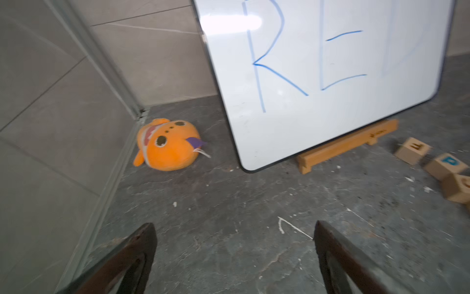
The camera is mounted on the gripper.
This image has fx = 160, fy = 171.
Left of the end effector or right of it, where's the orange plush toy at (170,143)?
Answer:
My answer: left.
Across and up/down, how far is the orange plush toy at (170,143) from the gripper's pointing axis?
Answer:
The gripper should go 4.8 inches left and 2.3 inches down.
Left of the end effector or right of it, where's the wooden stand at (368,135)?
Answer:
My answer: right.
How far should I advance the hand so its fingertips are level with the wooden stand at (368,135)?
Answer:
The wooden stand at (368,135): 8.1 inches.
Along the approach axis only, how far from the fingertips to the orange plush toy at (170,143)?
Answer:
8.5 inches in the pointing direction.
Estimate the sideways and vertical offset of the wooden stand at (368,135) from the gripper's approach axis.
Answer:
The in-plane displacement from the gripper axis to the wooden stand at (368,135) amounts to 9.5 inches right and 1.5 inches down.
